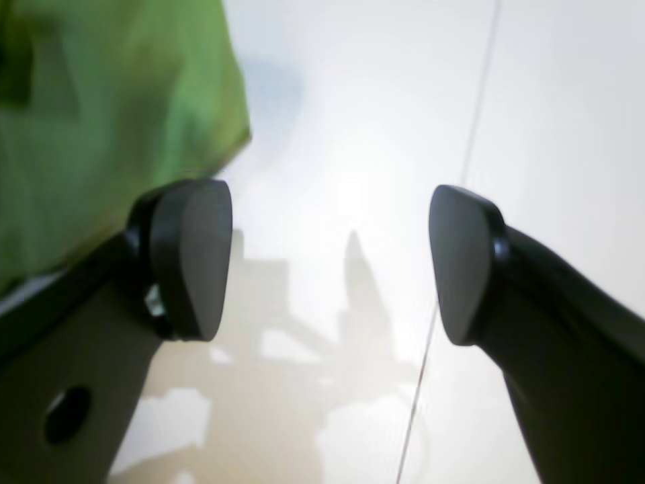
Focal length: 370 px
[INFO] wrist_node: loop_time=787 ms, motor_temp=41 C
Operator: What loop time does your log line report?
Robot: The log line reports a loop time of 787 ms.
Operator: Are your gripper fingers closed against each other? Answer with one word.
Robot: No
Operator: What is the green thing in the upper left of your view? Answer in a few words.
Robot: A piece of green fabric
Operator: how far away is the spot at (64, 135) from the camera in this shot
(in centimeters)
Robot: 19.8 cm
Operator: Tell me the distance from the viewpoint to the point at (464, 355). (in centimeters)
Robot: 22.6 cm
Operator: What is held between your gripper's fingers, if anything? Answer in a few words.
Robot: Nothing, the gripper is empty
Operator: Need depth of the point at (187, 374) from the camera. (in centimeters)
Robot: 21.4 cm
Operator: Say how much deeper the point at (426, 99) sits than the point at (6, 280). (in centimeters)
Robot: 5.3 cm
